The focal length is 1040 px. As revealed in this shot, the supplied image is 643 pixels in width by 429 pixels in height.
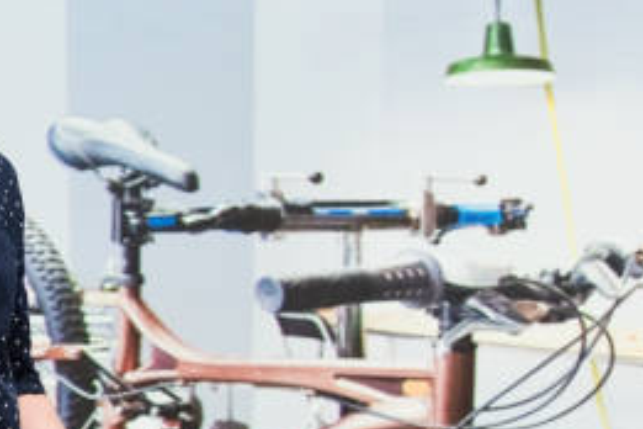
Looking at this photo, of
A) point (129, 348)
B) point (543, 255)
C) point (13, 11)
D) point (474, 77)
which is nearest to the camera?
point (129, 348)

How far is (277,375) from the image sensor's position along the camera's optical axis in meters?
2.13

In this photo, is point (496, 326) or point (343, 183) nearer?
point (496, 326)

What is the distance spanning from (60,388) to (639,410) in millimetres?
2825

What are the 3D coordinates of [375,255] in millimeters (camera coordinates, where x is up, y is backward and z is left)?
(-229, -5810, -299)

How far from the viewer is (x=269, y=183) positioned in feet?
7.33

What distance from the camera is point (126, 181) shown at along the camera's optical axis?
2641 millimetres

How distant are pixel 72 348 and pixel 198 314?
2938 mm

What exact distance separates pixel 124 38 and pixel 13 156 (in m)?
1.15

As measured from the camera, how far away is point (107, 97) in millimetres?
6342

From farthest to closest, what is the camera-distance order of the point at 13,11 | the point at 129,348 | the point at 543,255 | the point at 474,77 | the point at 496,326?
the point at 13,11 → the point at 543,255 → the point at 474,77 → the point at 129,348 → the point at 496,326

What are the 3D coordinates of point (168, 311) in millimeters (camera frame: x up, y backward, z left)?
(-555, -5881, 870)

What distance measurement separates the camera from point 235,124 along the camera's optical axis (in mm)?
5431

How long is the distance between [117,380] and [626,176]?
2.94 m

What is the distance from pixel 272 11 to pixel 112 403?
10.3 feet

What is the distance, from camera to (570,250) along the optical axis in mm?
4951

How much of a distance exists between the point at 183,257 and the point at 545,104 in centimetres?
213

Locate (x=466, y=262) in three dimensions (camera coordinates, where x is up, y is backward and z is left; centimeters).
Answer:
(-7, -161, -22)

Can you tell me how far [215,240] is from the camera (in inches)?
222

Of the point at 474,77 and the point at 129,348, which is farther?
the point at 474,77

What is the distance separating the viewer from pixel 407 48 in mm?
5688

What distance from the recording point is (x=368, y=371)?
6.55 feet
